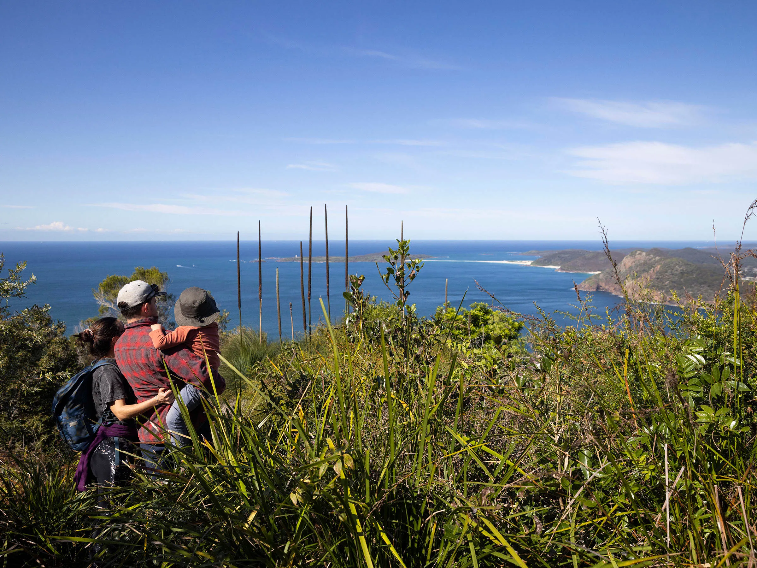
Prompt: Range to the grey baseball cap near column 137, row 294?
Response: 2.93 m

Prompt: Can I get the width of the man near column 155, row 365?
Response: 0.43 m

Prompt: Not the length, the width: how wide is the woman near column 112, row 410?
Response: 0.42 m

